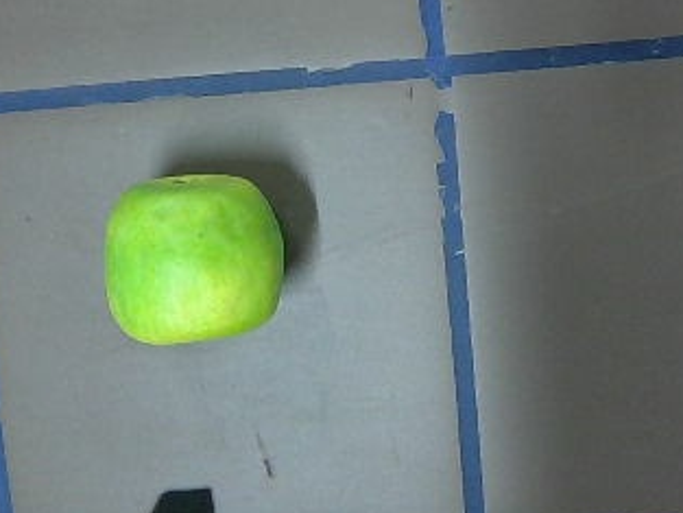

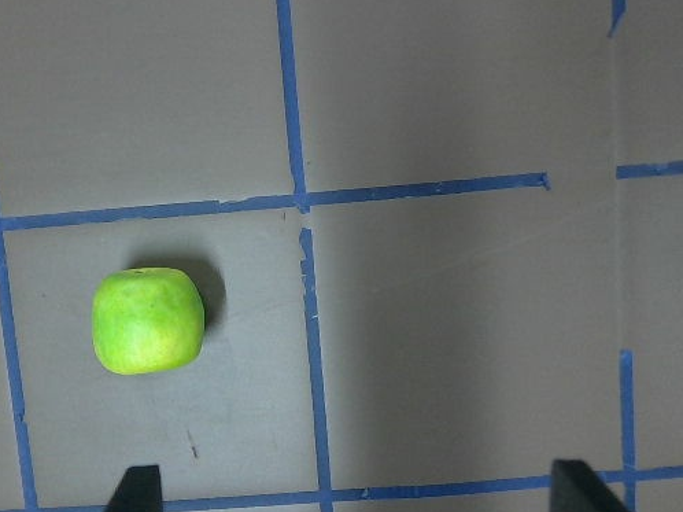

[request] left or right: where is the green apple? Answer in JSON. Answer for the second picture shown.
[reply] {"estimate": "left"}
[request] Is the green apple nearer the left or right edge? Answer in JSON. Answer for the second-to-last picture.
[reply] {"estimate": "left"}
